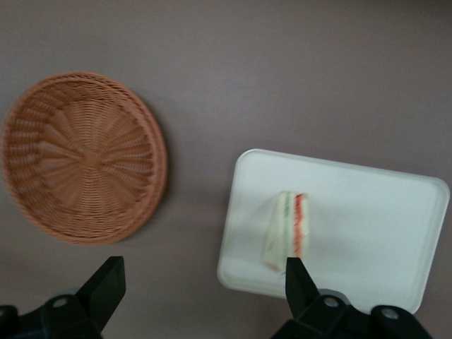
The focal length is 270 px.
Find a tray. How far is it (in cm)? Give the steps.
Position in the image: (375, 227)
Edge pixels: (226, 216), (435, 250)
Size in pixels = √((435 − 226)² + (250 − 216)²) = 212 px
True size ≈ 38.4 cm
Depth = focal length × true size / size in pixels = 270 × 38.4 / 212 = 48.9 cm
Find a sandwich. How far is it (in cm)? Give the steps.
Position in the image: (286, 229)
Edge pixels: (281, 272), (293, 192)
Size in pixels = √((293 − 281)² + (272 − 192)²) = 81 px
True size ≈ 15.4 cm
Depth = focal length × true size / size in pixels = 270 × 15.4 / 81 = 51.3 cm
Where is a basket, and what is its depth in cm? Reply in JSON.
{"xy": [81, 155], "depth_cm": 50.1}
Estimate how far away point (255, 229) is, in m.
0.51
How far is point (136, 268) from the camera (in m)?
0.53
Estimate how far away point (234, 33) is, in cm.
47.4
